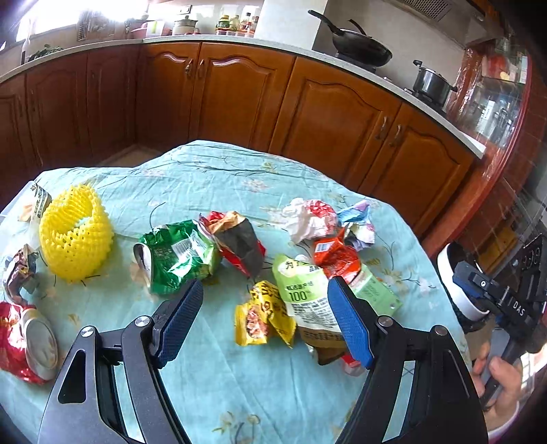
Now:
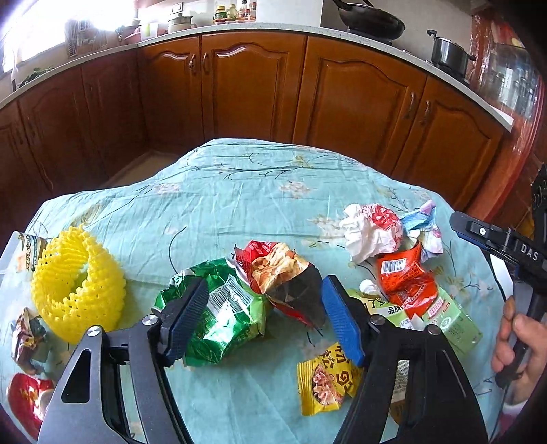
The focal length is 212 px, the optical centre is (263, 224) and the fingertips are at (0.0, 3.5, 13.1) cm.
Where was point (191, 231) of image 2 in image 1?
[169, 205]
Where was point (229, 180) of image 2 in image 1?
[204, 173]
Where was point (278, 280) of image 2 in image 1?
[223, 226]
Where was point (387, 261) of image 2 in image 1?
[321, 243]
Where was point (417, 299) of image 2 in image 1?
[344, 272]
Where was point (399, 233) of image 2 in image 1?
[333, 222]
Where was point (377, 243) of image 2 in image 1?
[311, 227]
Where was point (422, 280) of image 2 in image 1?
[347, 258]
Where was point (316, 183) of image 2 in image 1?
[276, 184]
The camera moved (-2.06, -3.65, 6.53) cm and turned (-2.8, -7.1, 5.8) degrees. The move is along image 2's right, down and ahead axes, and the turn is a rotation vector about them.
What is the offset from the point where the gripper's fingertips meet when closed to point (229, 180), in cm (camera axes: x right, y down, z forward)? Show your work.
Match in image 1: (204, 173)
Lens distortion: too large to triangulate
Estimated depth ≈ 28.9 cm
Right of the camera = (x - centre x) * depth / focal length = (229 - 263) * 28.9 / 212 = -4.6 cm
Down from the camera = (y - centre y) * depth / focal length = (180 - 224) * 28.9 / 212 = -6.0 cm
Offset = (right, down, depth) - fingertips = (-4.6, -6.0, 28.9) - (0.0, 3.5, 13.1) = (-4.6, -9.5, 15.8) cm
Would closing now pinch that exact spot? no
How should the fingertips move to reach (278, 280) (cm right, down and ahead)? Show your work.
Match in image 1: (223, 226)
Lens distortion: small
With the camera's turn undone = (223, 226) rotated by (2.8, 7.1, -5.8) degrees = (250, 218)
Parallax in y = 218 - 280 = -62 px
Pixels from centre = 218 - 224 = -6 px
Depth = (focal length * move down - pixels from centre * move ahead) / parallax = (212 * (-3.65) - (-6) * 6.53) / (-62) = (-773.8 - (-39.18)) / (-62) = -734.62 / (-62) = 11.8 cm
Right of the camera = (x - centre x) * depth / focal length = (278 - 263) * 11.8 / 212 = 0.8 cm
Down from the camera = (y - centre y) * depth / focal length = (280 - 224) * 11.8 / 212 = 3.1 cm
Offset = (right, down, depth) - fingertips = (0.8, 3.1, 11.8) - (0.0, 3.5, 13.1) = (0.8, -0.4, -1.3) cm
Would closing now pinch that exact spot? yes
